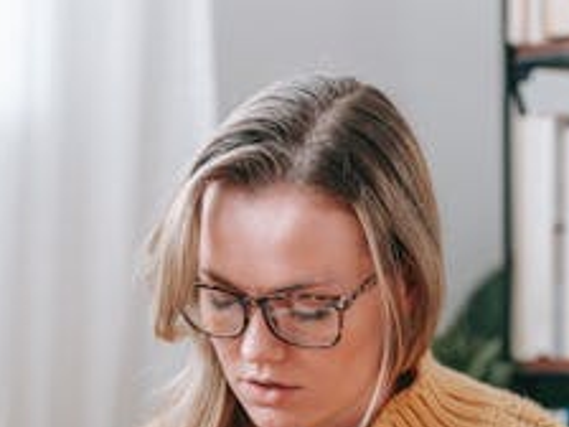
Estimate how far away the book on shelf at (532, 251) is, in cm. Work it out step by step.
Edge pixels: (535, 115), (535, 359)
True size ≈ 26.0 cm
Size in the image = 359 − 115 = 244 px
Focal length ≈ 2070 px
Depth = focal length × true size / size in the image = 2070 × 26.0 / 244 = 220.6 cm
